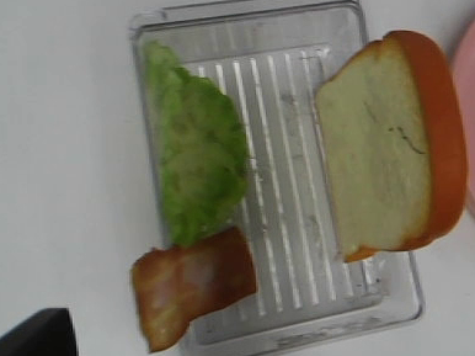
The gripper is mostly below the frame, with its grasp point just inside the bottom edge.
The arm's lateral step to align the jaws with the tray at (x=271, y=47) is 0.2 centimeters to the left.
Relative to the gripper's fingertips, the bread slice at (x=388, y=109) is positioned 5.3 centimeters to the right, 0.5 centimeters up and 17.6 centimeters forward.
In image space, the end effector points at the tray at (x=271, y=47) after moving up.
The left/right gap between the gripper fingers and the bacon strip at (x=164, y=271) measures 5.4 centimeters to the left.
